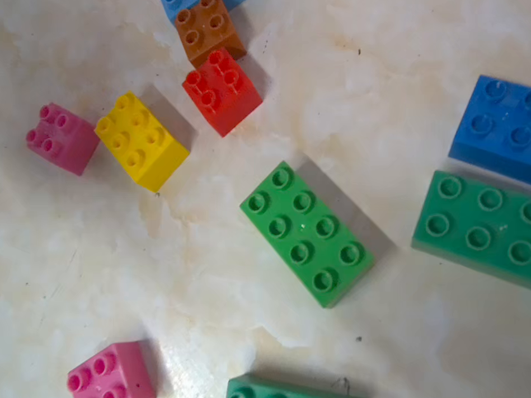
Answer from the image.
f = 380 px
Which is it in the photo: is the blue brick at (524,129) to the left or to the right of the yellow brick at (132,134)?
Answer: Right.
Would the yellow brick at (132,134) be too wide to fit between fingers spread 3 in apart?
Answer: No.
